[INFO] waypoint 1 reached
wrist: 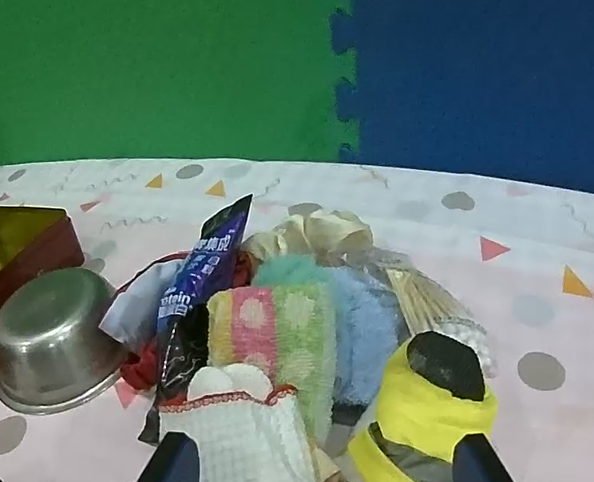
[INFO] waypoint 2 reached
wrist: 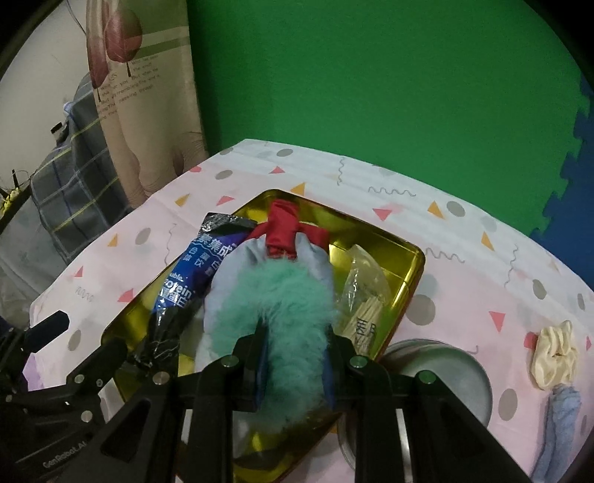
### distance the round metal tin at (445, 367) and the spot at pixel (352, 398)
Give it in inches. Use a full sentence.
The straight-line distance between the round metal tin at (445, 367) and the spot at pixel (352, 398) is 3.8 inches.

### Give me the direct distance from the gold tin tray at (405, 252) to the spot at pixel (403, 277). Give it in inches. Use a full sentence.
The gold tin tray at (405, 252) and the spot at pixel (403, 277) sit about 1.2 inches from each other.

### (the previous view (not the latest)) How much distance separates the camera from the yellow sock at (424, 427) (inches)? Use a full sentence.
Looking through the camera, the yellow sock at (424, 427) is about 6.7 inches away.

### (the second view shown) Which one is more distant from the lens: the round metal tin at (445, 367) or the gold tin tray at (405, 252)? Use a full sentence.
From the camera's viewpoint, the farther of the round metal tin at (445, 367) and the gold tin tray at (405, 252) is the gold tin tray.

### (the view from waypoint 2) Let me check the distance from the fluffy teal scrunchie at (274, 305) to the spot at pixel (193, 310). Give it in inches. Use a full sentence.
Measured in 3D, the distance from the fluffy teal scrunchie at (274, 305) to the spot at pixel (193, 310) is 2.7 inches.

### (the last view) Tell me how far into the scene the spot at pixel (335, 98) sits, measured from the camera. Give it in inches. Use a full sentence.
The spot at pixel (335, 98) lies at roughly 12.3 inches from the camera.

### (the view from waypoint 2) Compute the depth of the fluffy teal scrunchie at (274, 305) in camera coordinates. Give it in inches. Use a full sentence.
The distance from the camera to the fluffy teal scrunchie at (274, 305) is 4.5 inches.

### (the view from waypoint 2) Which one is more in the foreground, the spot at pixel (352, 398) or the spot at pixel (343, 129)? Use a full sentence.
Of the spot at pixel (352, 398) and the spot at pixel (343, 129), the lower depth value goes to the spot at pixel (352, 398).

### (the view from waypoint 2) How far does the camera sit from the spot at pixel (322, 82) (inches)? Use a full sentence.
The camera depth at the spot at pixel (322, 82) is 12.0 inches.

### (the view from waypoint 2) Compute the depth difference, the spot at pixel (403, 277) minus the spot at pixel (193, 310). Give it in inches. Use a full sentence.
The spot at pixel (403, 277) is more remote from the camera than the spot at pixel (193, 310) by 2.0 inches.

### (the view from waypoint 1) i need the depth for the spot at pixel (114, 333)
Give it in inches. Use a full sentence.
The spot at pixel (114, 333) sits 10.6 inches from the camera.

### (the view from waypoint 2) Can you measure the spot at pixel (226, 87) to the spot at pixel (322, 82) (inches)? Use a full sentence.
The distance separating the spot at pixel (226, 87) and the spot at pixel (322, 82) is roughly 10.9 inches.

